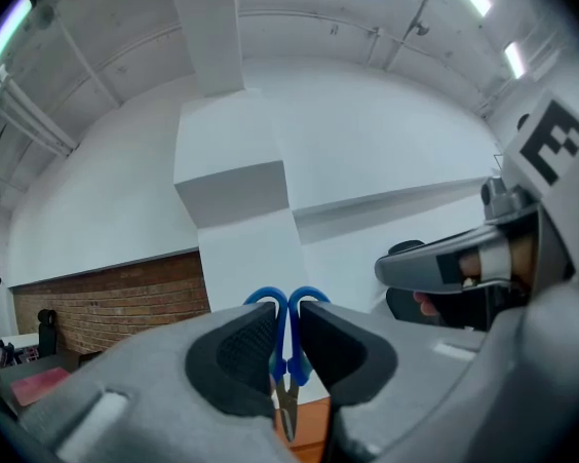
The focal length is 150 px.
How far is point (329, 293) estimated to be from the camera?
0.777 m

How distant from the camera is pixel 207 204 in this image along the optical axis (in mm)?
555

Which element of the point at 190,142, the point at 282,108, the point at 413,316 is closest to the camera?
the point at 190,142

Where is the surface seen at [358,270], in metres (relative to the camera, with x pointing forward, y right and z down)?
(0.814, 0.388, 0.220)

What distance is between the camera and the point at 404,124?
907mm

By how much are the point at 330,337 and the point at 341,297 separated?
0.808 metres

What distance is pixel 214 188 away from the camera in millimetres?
523

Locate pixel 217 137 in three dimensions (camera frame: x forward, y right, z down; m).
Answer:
(0.528, -0.291, -0.379)

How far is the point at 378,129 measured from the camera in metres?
0.846

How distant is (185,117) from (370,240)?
117.7cm

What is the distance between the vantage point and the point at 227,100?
1.916ft

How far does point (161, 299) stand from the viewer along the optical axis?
0.694 m

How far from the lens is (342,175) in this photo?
73.6cm

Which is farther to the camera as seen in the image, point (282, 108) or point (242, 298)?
point (282, 108)

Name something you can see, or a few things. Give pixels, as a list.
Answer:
- blades (284, 412)
- orange container (307, 433)

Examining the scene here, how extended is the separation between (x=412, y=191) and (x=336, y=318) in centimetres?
115.8

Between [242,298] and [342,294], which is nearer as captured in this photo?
[242,298]

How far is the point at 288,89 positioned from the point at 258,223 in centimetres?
101.2
